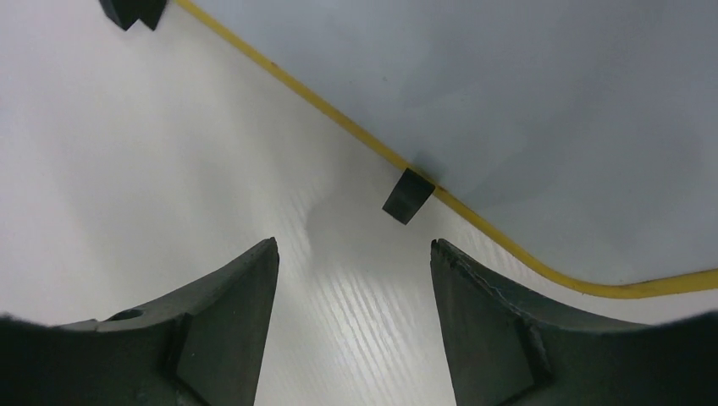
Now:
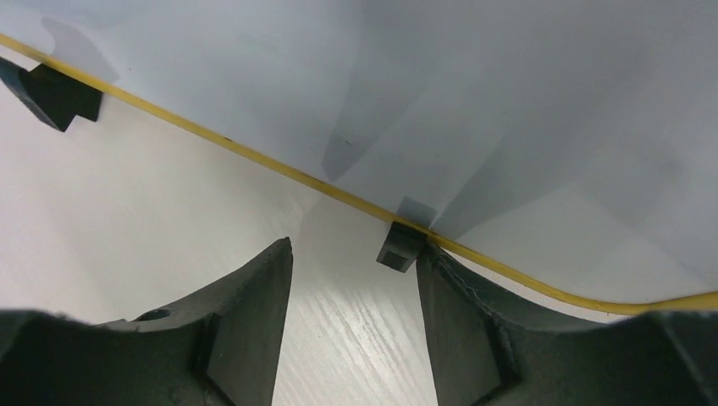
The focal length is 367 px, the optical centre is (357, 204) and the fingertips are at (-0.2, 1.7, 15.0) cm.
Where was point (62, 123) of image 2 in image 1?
[125, 22]
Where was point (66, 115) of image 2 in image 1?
[131, 15]
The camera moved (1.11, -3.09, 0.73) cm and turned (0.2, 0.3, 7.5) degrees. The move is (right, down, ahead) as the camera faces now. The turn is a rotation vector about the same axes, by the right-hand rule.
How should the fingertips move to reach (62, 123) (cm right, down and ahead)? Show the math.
Same point in image 1: (125, 22)
Lens distortion: small
Corrected for the turn = (125, 22) rotated by (-0.2, -0.3, -7.5) degrees = (101, 55)
Disparity in y = 55 - 123 = -68 px
Pixels from centre = 55 - 204 = -149 px
Depth = (focal length * move down - pixels from centre * move ahead) / disparity = (367 * (-3.09) - (-149) * 0.73) / (-68) = (-1134.03 - (-108.77)) / (-68) = -1025.26 / (-68) = 15.1 cm
Right of the camera: about -12.3 cm
Down from the camera: about -3.4 cm
Offset = (right, down, depth) - fingertips = (-12.3, -3.4, 15.1) - (-0.2, 1.7, 15.0) = (-12.1, -5.1, 0.1) cm
Between the fingers? no
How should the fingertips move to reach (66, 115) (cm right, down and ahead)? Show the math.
Same point in image 1: (131, 15)
Lens distortion: small
Corrected for the turn = (131, 15) rotated by (-0.2, -0.3, -7.5) degrees = (106, 47)
Disparity in y = 47 - 115 = -68 px
Pixels from centre = 47 - 204 = -157 px
Depth = (focal length * move down - pixels from centre * move ahead) / disparity = (367 * (-3.09) - (-157) * 0.73) / (-68) = (-1134.03 - (-114.61)) / (-68) = -1019.42 / (-68) = 15.0 cm
Right of the camera = (x - centre x) * depth / focal length = (66 - 357) * 15.0 / 367 = -11.9 cm
Down from the camera = (y - centre y) * depth / focal length = (115 - 204) * 15.0 / 367 = -3.6 cm
Offset = (right, down, depth) - fingertips = (-11.9, -3.6, 15.0) - (-0.2, 1.7, 15.0) = (-11.7, -5.3, 0.0) cm
Between the fingers? no
